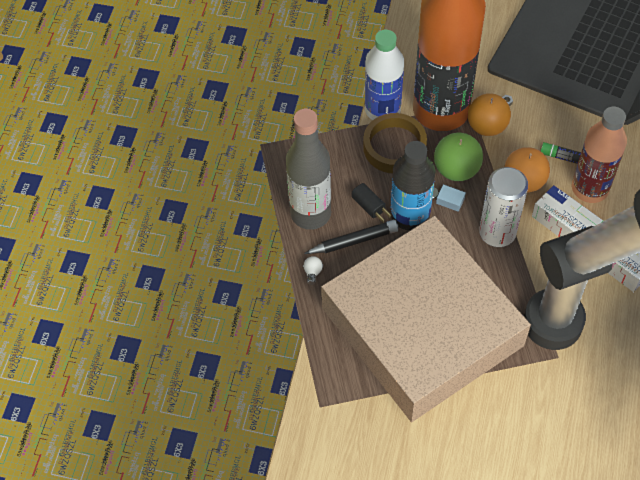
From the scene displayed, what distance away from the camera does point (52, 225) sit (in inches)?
103.35

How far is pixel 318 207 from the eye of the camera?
1613mm

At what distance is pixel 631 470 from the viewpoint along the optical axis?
1.469 metres

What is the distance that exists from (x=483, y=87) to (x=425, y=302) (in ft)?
1.408

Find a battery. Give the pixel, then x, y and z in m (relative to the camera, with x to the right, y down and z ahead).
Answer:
[560,152], at (0.356, -0.130, 1.698)

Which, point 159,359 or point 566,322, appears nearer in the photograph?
point 566,322

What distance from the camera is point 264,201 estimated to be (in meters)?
2.645

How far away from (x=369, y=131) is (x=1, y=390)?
1.135 m

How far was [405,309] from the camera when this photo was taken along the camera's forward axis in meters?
1.516

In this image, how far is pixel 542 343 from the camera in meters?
1.545

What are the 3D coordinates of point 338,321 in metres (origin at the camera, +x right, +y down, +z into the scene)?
(0.025, 0.111, 1.555)

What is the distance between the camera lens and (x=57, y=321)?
2.502 metres

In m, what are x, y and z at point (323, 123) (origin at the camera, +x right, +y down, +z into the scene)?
(0.008, -0.280, 2.753)

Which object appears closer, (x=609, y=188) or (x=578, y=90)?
(x=609, y=188)

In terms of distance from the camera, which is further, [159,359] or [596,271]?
[159,359]

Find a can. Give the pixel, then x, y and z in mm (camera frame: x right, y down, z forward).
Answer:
(503, 206), at (246, -45, 1540)

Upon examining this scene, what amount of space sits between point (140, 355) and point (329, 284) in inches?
40.12

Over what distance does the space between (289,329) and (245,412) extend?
0.210 meters

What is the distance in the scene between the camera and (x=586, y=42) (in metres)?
1.806
